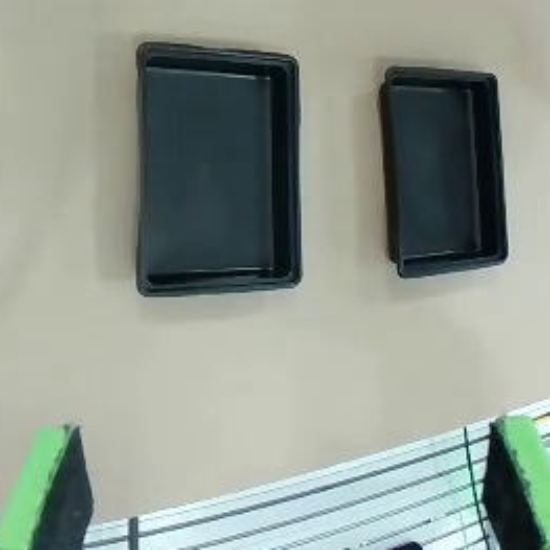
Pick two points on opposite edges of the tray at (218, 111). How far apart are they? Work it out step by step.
True size ≈ 12.7 cm
Edges: (141, 170), (298, 170)
Size in the image = 298 − 141 = 157 px
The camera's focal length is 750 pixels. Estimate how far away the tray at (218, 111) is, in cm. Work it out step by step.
Depth = focal length × true size ÷ size in the image = 750 × 12.7 ÷ 157 = 60.7 cm
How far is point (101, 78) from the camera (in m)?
0.56
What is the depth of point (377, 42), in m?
0.69
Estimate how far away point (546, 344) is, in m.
0.80
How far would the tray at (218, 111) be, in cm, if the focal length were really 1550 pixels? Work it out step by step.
Depth = focal length × true size ÷ size in the image = 1550 × 12.7 ÷ 157 = 125.4 cm
